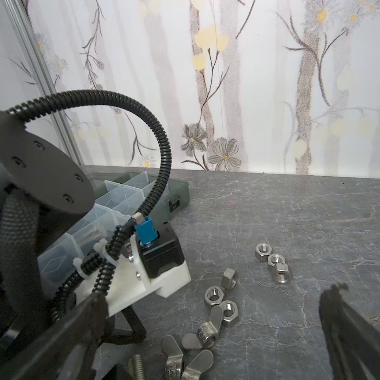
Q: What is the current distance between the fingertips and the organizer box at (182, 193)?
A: 0.379 m
